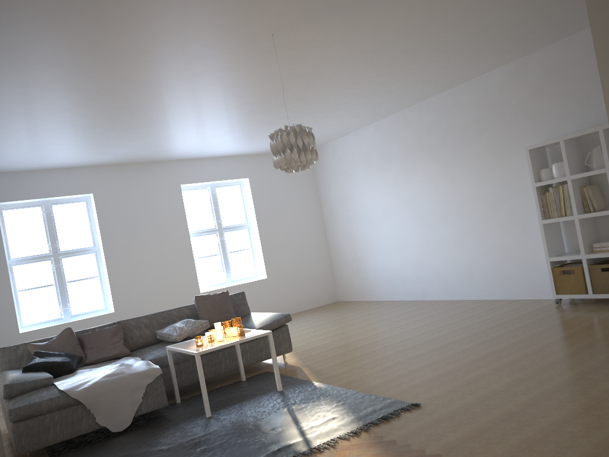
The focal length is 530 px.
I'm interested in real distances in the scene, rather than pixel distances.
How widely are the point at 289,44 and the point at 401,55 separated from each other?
1.34m

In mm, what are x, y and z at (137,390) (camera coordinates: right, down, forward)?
(-1295, 1189, 4078)

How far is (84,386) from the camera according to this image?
393 cm

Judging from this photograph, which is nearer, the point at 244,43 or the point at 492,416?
the point at 492,416

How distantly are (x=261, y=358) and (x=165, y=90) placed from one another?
2.71 metres

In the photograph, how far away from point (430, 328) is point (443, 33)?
301cm

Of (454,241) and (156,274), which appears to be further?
(156,274)

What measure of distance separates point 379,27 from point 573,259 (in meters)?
3.15

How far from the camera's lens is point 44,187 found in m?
7.16

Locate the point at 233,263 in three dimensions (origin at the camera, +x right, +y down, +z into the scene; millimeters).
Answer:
(-1190, 453, 8831)

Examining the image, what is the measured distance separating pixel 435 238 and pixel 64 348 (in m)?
4.93

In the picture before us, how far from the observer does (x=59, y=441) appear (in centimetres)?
376

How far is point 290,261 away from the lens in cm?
914

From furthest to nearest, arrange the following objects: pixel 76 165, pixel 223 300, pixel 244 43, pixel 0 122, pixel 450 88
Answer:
pixel 76 165 → pixel 450 88 → pixel 223 300 → pixel 0 122 → pixel 244 43

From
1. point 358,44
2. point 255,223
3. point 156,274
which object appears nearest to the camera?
point 358,44

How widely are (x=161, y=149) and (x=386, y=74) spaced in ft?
10.9

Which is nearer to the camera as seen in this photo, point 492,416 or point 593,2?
point 593,2

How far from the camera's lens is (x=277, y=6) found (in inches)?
141

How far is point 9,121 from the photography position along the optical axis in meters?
4.93

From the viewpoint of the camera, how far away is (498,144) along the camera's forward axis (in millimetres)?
6408

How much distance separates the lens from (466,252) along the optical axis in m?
7.05

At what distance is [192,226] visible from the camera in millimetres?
8513

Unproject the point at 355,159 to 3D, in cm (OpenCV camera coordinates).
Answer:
(84, -126, 863)
